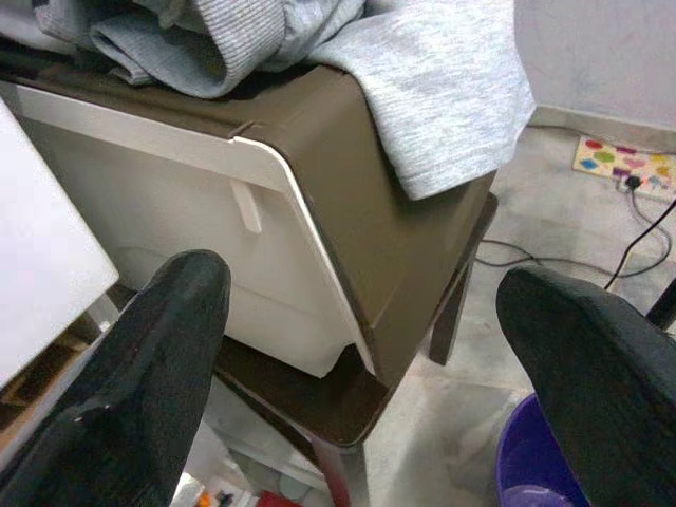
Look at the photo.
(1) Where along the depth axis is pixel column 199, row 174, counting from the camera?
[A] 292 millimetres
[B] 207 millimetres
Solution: B
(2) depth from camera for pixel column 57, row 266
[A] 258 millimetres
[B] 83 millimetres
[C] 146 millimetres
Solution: A
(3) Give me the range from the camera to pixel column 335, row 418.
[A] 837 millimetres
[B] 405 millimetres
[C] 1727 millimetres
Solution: B
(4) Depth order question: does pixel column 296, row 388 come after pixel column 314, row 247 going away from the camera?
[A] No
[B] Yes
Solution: B
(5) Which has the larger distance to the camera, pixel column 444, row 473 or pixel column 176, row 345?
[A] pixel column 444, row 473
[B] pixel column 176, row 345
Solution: A
